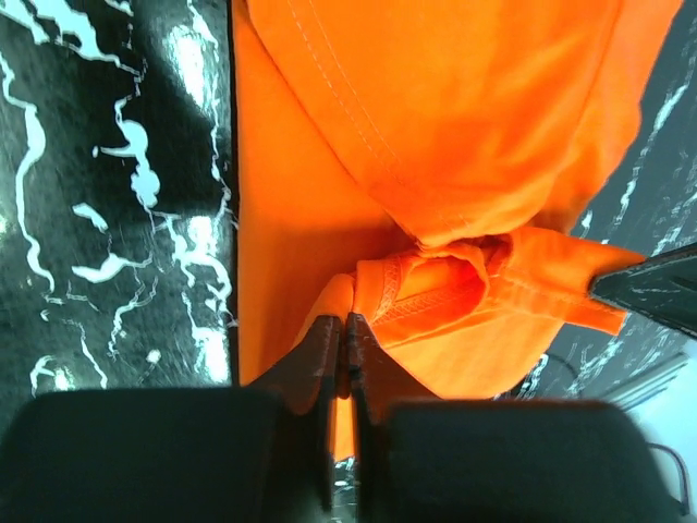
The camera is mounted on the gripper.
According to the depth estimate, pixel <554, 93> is 0.165 meters from the camera.
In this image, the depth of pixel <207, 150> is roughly 0.142 meters.
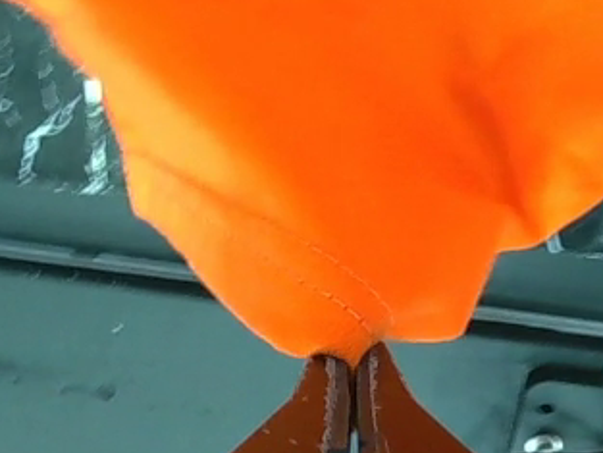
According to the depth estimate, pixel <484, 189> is 0.229 meters from the camera.
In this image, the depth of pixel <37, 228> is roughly 0.317 meters.
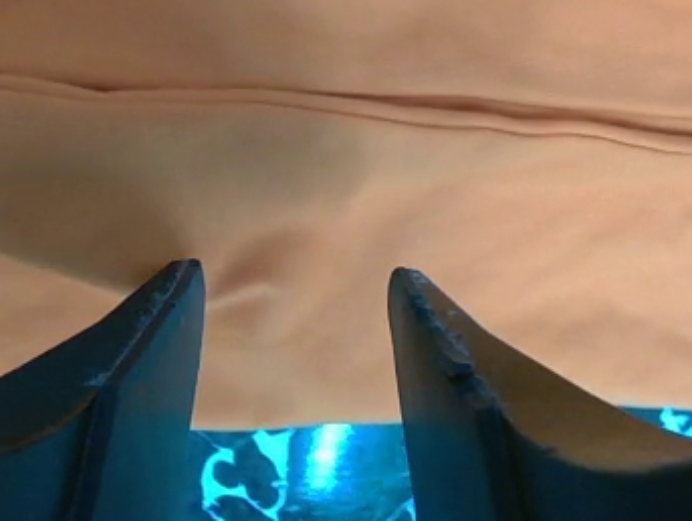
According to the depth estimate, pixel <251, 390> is 0.182 meters from the camera.
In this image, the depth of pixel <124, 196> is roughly 0.140 meters.
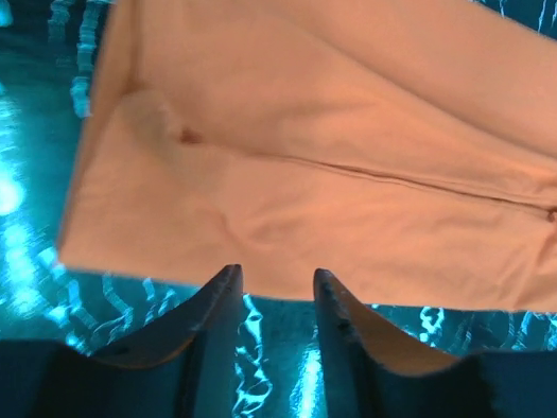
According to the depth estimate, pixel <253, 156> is 0.227 meters from the camera.
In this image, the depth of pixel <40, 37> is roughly 0.180 meters.
